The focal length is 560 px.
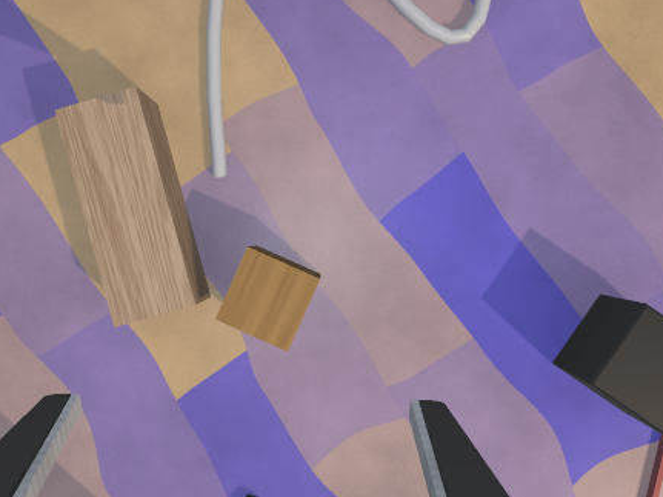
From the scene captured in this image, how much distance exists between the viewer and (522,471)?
0.27 meters

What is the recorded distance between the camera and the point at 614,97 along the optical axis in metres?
0.27

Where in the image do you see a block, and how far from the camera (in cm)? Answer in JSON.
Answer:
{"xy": [133, 205], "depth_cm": 23.5}

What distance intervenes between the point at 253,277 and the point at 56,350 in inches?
4.43

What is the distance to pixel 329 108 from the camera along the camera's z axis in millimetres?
266

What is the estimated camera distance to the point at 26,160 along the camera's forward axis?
265 millimetres

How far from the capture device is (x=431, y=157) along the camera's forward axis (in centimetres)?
26.7

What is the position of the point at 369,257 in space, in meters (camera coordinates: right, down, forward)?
(0.018, 0.004, 0.268)

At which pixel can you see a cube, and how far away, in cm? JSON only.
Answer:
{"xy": [268, 297], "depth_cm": 23.4}

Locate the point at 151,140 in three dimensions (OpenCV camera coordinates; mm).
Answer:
(-78, -46, 236)

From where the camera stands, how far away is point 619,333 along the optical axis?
0.23 metres

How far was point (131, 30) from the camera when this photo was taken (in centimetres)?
26.5

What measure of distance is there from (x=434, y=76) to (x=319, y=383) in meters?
0.16

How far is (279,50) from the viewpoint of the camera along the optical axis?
266mm
